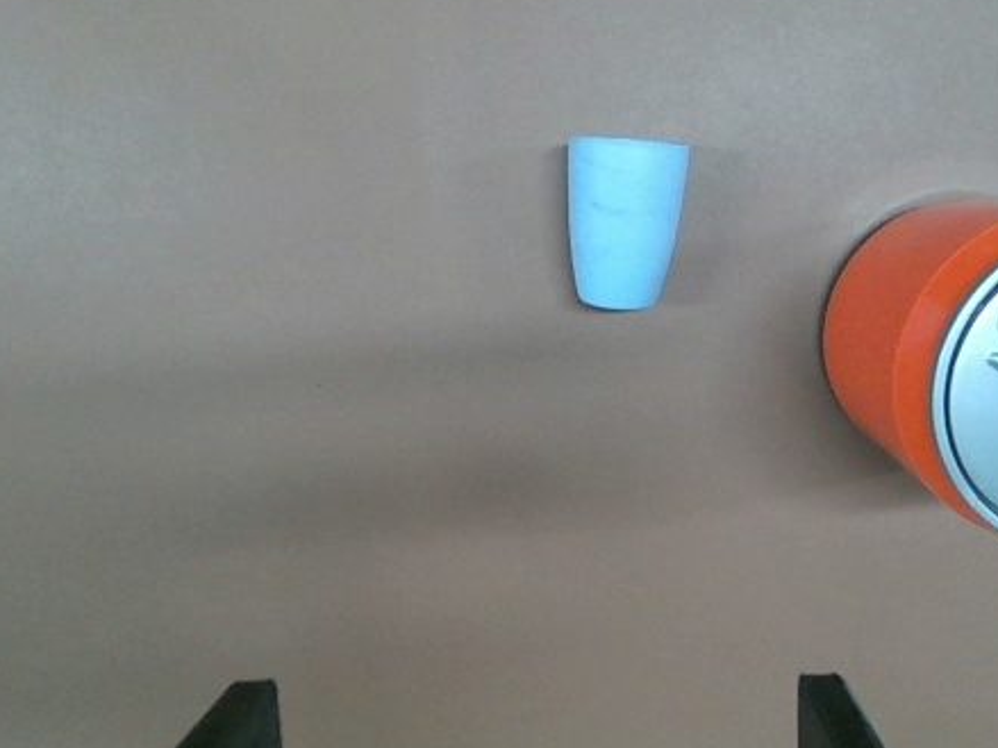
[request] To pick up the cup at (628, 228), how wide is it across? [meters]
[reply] I'd say 0.073 meters.
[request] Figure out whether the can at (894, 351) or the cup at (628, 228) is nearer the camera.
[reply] The can is nearer the lens.
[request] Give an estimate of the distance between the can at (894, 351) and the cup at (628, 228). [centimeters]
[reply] It's about 17.9 centimeters.
